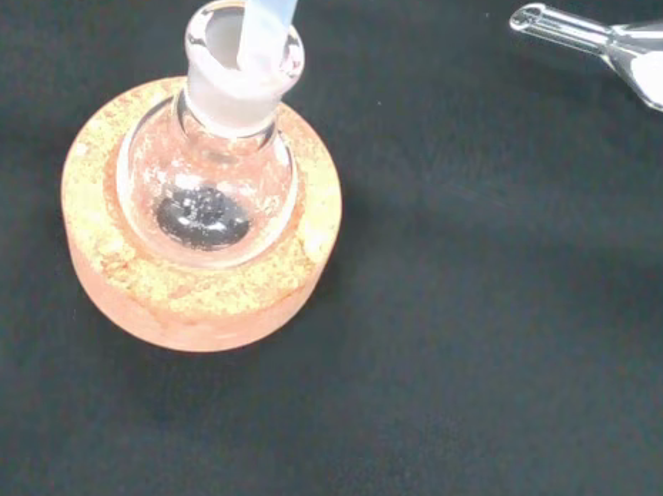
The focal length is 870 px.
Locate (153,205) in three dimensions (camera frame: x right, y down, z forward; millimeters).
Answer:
(-48, -11, 236)

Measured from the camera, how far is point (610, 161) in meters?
0.319

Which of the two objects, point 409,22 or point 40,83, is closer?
point 40,83

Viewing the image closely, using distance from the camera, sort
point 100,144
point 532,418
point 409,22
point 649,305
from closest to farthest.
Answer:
point 100,144, point 532,418, point 649,305, point 409,22

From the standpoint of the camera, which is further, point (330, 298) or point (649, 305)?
point (649, 305)

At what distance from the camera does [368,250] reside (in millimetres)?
282

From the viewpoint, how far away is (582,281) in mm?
293

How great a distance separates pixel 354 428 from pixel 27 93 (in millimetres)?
148

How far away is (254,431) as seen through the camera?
9.77 inches

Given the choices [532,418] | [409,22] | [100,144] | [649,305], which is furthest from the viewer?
[409,22]

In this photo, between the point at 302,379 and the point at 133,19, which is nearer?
the point at 302,379

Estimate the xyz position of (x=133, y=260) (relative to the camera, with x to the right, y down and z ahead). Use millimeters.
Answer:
(-53, 3, 232)

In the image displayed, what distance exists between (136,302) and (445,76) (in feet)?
0.497

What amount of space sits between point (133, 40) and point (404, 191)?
0.105 m

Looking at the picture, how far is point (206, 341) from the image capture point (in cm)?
24.8

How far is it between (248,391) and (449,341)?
66 millimetres

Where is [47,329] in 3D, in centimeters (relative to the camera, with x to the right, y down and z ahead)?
(-8.1, 2.3, 24.8)

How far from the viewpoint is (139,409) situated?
0.244 meters

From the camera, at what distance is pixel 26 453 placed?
233 millimetres

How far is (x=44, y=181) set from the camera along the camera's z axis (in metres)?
0.268

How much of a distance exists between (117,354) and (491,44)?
18.2cm

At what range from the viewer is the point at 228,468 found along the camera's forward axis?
242 mm
